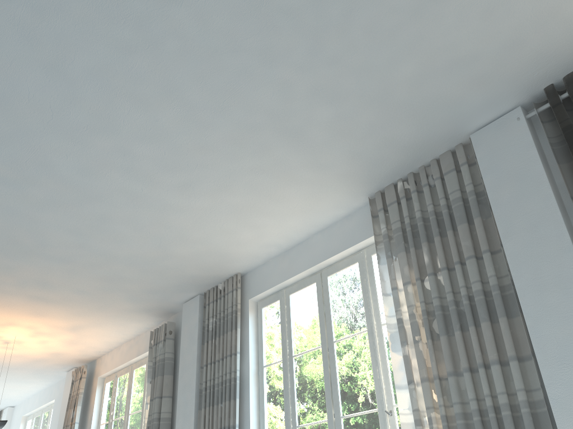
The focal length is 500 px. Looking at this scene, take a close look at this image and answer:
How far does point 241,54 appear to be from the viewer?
2.79m

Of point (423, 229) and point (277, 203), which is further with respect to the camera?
point (277, 203)

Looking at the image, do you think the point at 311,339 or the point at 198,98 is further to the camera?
the point at 311,339

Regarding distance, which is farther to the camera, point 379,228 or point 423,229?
point 379,228

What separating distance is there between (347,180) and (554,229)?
1562 mm

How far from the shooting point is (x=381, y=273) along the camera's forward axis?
3.82 m

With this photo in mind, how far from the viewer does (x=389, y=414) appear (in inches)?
139

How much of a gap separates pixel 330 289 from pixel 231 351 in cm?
133

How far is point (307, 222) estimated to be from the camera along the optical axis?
14.7 feet

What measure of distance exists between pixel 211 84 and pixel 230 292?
2.87 m

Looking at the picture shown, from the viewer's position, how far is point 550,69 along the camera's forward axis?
301 centimetres

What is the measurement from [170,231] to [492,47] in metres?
2.99

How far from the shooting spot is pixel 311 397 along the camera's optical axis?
4.24m

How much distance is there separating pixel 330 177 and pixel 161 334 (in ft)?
11.2

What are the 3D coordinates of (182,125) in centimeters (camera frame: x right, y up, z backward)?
(-69, 63, -329)

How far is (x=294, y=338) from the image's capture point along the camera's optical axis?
4.64 meters

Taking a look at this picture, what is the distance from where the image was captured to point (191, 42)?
8.88 feet

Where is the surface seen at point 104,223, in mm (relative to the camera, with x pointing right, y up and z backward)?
(-1591, -26, -4334)

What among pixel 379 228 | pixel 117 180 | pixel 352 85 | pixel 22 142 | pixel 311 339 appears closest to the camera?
pixel 352 85

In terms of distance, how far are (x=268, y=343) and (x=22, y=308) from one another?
3164 millimetres

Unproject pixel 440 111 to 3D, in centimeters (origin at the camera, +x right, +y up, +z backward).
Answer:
(102, 72, -329)

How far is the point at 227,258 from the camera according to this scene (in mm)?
5054

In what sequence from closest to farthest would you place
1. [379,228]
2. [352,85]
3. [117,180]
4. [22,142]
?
[352,85], [22,142], [117,180], [379,228]
